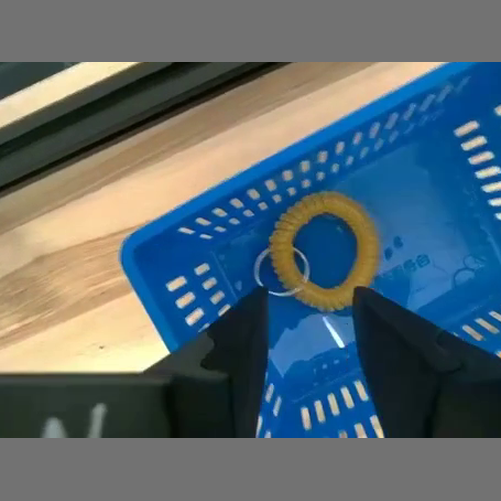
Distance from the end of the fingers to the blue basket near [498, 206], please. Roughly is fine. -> The fingertips are 4in from the blue basket near [498, 206].
